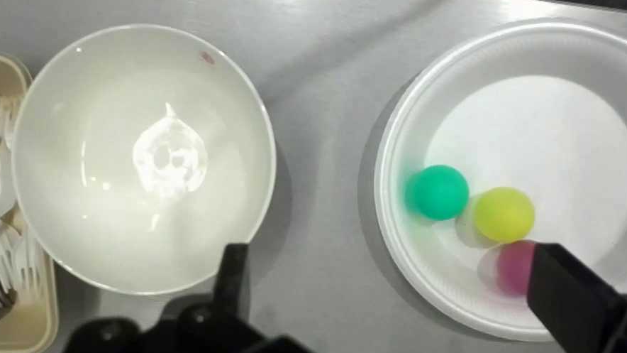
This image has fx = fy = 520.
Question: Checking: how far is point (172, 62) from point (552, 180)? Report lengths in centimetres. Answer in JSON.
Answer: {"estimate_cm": 29.3}

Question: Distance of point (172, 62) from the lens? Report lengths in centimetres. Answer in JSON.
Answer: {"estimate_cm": 36.8}

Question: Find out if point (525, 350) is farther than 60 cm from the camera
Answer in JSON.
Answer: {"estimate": false}

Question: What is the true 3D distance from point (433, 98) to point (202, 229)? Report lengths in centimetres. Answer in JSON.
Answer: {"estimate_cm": 19.6}

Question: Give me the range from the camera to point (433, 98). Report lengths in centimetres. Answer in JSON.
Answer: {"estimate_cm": 38.4}

